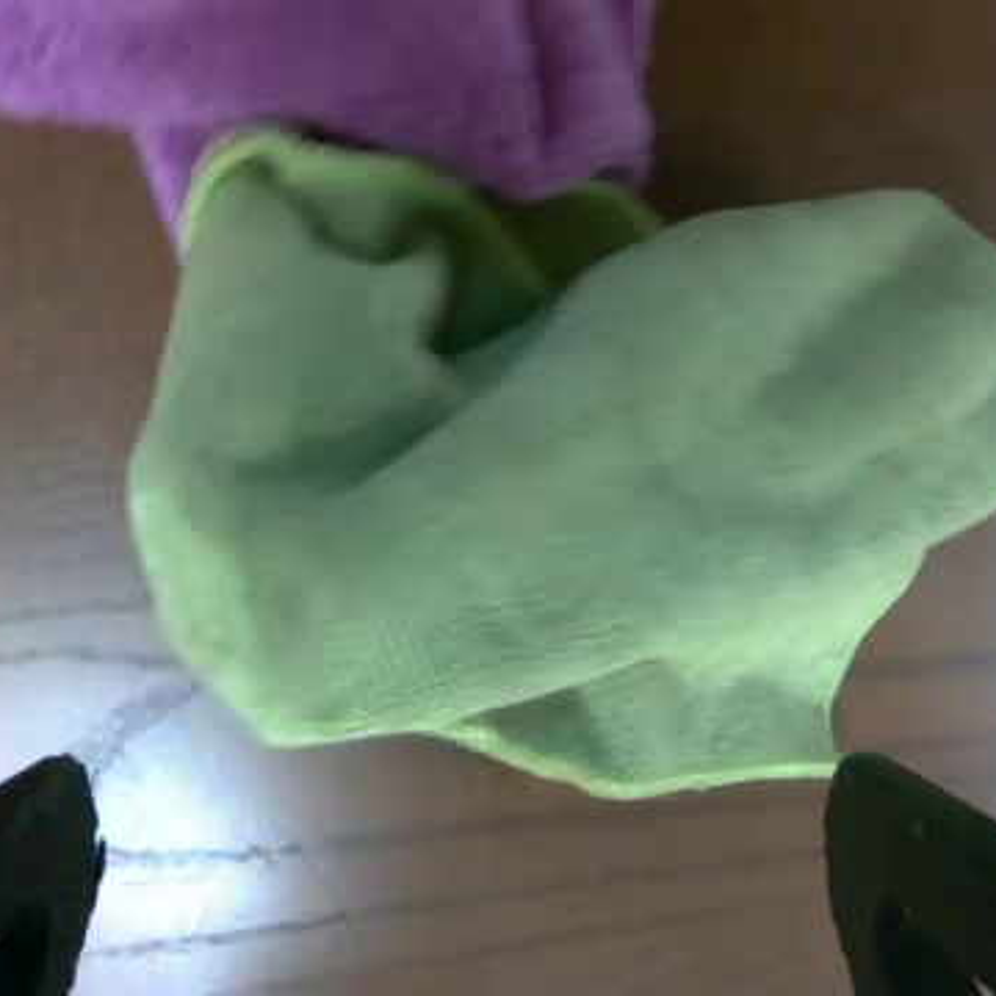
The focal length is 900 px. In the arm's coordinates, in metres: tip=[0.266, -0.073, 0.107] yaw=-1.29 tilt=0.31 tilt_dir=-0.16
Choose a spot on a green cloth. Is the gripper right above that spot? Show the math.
Green cloth: pixel (596, 527)
Going straight down, the gripper lands at: (411, 682)
Offset right in the image ≈ 0.030 m
Offset up in the image ≈ 0.022 m
Image right, in the arm's axes = (cos(yaw), sin(yaw)) = (cos(-1.29), sin(-1.29)) = (0.277, -0.961)
Image up, in the arm's axes = (-sin(yaw), cos(yaw)) = (0.961, 0.277)
Move = offset right × image right + offset up × image up = 0.030 × (0.277, -0.961) + 0.022 × (0.961, 0.277) = (0.029, -0.023) m
New position = tip + move = (0.266, -0.073) + (0.029, -0.023) = (0.295, -0.096) m
Distance to move = √(0.029² + (-0.023)²) = 0.037 m
Lined up (within 0.02 m)? 0.037 ≥ 0.02, so no
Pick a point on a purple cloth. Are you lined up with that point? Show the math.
Purple cloth: pixel (319, 67)
Going straight down, the gripper lands at: (411, 682)
Offset right in the image ≈ -0.012 m
Offset up in the image ≈ 0.098 m
Image right, in the arm's axes = (cos(yaw), sin(yaw)) = (cos(-1.29), sin(-1.29)) = (0.277, -0.961)
Image up, in the arm's axes = (-sin(yaw), cos(yaw)) = (0.961, 0.277)
Move = offset right × image right + offset up × image up = -0.012 × (0.277, -0.961) + 0.098 × (0.961, 0.277) = (0.091, 0.039) m
New position = tip + move = (0.266, -0.073) + (0.091, 0.039) = (0.357, -0.034) m
Distance to move = √(0.091² + 0.039²) = 0.099 m
Lined up (within 0.02 m)? 0.099 ≥ 0.02, so no
